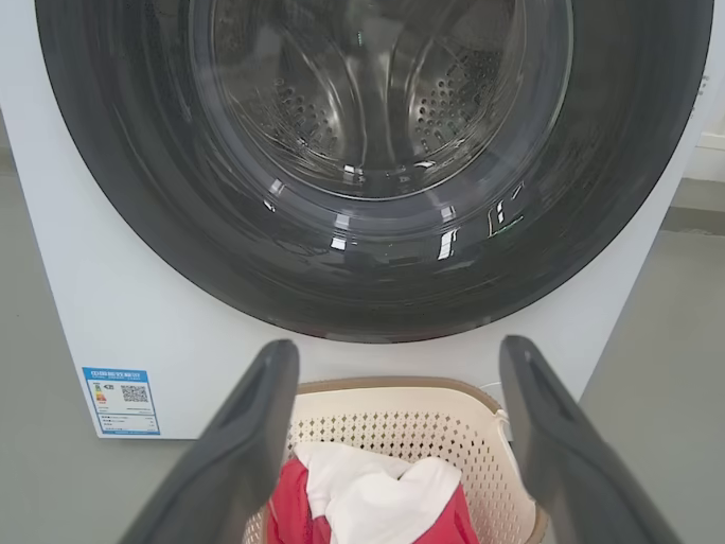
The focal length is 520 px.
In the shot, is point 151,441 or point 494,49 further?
point 151,441

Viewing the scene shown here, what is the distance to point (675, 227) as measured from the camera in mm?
1552

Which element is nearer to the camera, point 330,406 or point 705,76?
point 705,76

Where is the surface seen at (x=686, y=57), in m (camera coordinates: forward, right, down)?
(0.397, 0.258, -0.172)

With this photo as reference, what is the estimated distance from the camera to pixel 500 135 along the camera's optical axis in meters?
0.491

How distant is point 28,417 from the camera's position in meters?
0.628

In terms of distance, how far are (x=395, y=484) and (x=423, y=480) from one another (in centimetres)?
2.8

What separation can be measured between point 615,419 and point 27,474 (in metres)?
0.836

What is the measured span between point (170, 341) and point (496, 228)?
37.2 cm

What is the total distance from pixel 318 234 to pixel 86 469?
38.3 cm

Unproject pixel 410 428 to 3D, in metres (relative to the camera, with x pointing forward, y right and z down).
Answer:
(0.636, 0.062, 0.199)

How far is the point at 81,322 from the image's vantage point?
55.7 centimetres

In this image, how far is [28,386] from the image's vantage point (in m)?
0.666

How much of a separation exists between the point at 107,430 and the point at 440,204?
0.486m

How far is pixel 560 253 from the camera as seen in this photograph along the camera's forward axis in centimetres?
49.7

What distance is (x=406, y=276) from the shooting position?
20.64 inches

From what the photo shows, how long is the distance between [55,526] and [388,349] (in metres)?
0.397

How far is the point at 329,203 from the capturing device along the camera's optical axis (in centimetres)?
52.6

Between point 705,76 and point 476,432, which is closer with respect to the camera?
point 705,76

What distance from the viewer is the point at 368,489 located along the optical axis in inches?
19.54

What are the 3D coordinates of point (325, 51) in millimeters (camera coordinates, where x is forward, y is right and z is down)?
(465, -31, -193)
